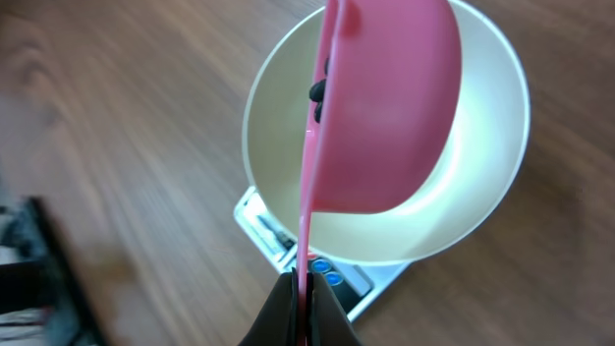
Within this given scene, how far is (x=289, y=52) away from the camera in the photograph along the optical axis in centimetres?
22.1

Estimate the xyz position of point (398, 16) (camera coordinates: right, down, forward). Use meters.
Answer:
(0.023, -0.040, 0.082)

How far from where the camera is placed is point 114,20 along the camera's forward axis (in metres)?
0.470

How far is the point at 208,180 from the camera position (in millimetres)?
363

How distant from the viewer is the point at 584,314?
219 millimetres

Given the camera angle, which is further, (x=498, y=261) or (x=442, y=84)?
(x=498, y=261)

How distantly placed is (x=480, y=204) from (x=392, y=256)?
0.178 feet

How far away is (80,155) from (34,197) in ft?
0.422

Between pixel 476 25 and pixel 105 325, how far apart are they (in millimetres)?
511

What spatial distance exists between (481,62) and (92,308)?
52.0 cm

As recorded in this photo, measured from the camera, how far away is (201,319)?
34.7 centimetres

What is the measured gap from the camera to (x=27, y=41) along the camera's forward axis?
57.0cm

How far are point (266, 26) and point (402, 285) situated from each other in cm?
29.9

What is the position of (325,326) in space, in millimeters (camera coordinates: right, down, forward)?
(4, 30, 63)

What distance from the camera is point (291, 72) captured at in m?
0.232

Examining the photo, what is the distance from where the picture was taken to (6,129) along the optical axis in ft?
1.872

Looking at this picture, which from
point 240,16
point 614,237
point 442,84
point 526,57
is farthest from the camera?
point 240,16

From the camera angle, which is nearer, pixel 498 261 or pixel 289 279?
pixel 289 279

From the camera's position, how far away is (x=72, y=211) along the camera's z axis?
1.522 ft

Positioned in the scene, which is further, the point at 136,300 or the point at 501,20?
the point at 136,300

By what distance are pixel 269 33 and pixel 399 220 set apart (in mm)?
248

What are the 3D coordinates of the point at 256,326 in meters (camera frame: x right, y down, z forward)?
(-0.010, 0.031, 0.063)

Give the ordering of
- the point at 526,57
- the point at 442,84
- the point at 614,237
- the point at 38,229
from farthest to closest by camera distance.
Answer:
the point at 38,229 → the point at 526,57 → the point at 614,237 → the point at 442,84
